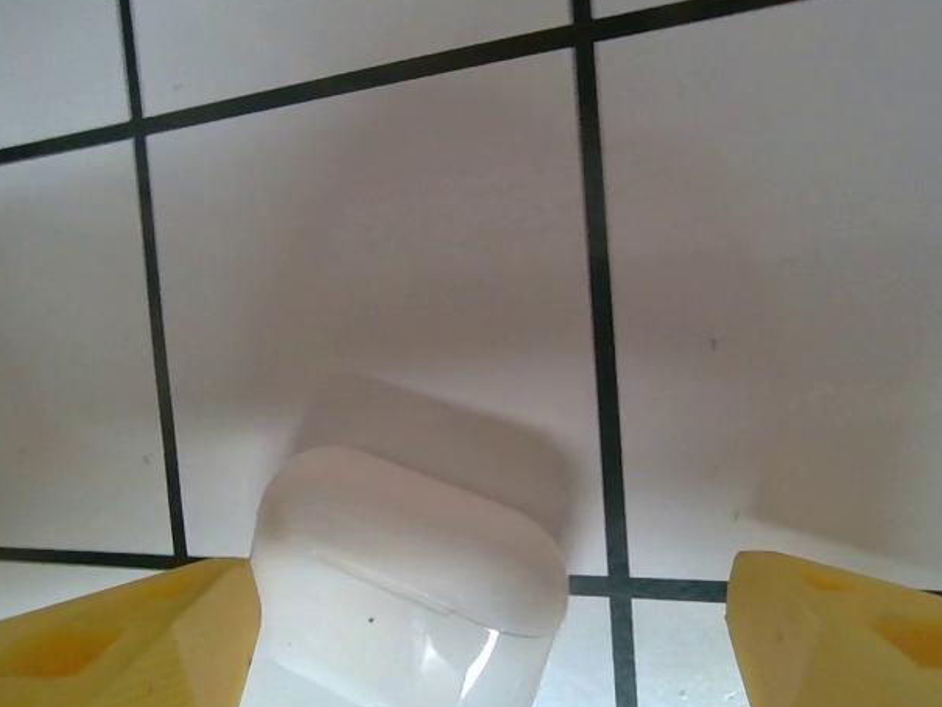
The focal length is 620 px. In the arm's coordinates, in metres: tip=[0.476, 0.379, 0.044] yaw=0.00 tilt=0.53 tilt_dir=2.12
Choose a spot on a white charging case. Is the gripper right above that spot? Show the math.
White charging case: at (413, 595)
Going straight down, the gripper lands at: (512, 560)
Gap right in the image ≈ -0.016 m
Gap up in the image ≈ -0.006 m
Image right, in the arm's axes = (cos(yaw), sin(yaw)) = (cos(0.00), sin(0.00)) = (1.000, 0.000)
Image up, in the arm's axes = (-sin(yaw), cos(yaw)) = (0.000, 1.000)
Move = gap right * image right + gap up * image up = -0.016 * (1.000, 0.000) + (-0.006) * (0.000, 1.000) = (-0.016, -0.006) m
New position = tip + move = (0.476, 0.379) + (-0.016, -0.006) = (0.460, 0.373) m
Length of the move = sqrt((-0.016)^2 + (-0.006)^2) = 0.017 m
Lined up (within 0.02 m)? 0.017 < 0.02, so yes
